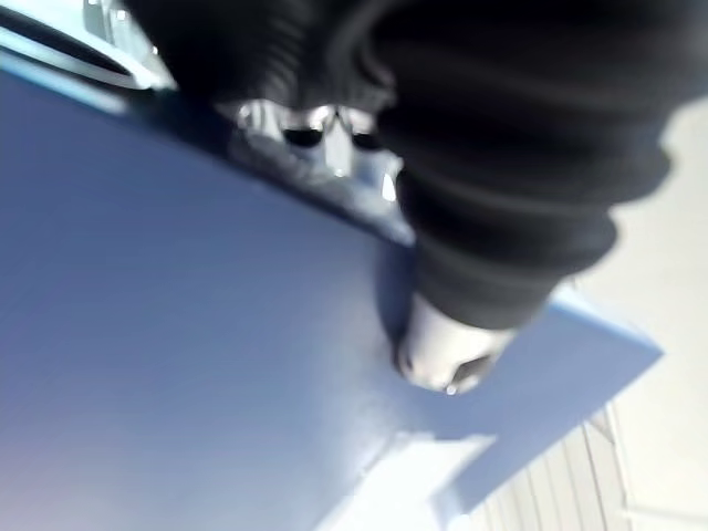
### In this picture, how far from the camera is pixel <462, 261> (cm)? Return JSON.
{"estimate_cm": 7.3}

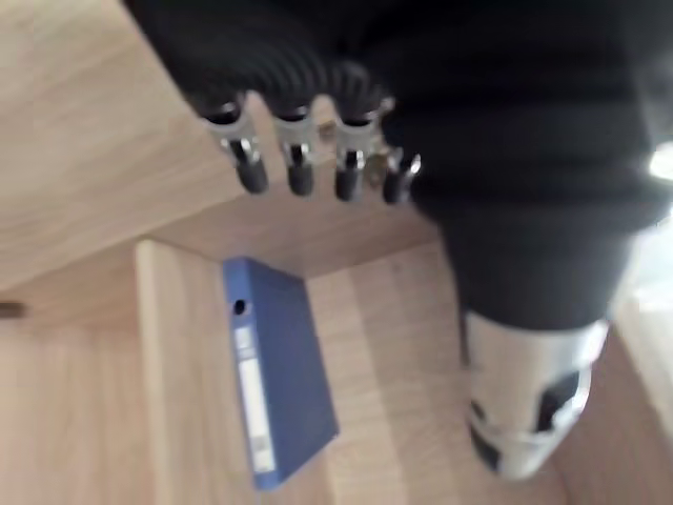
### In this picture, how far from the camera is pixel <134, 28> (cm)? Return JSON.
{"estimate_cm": 15.7}

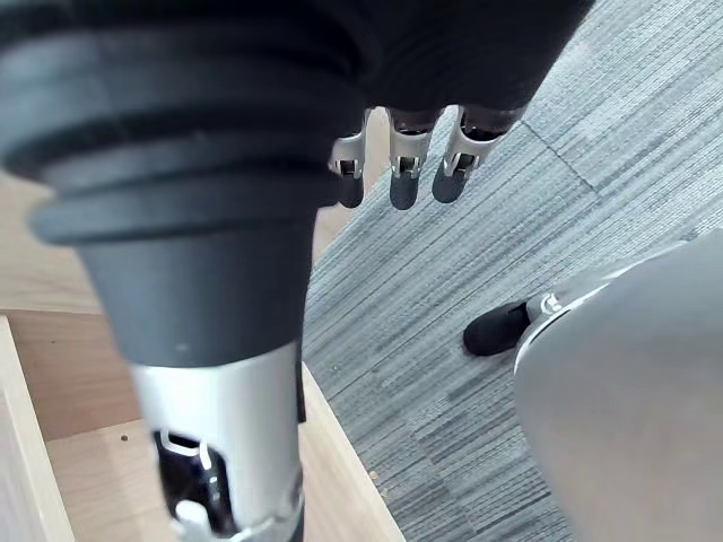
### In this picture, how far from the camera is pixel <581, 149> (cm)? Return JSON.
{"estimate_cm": 54.8}

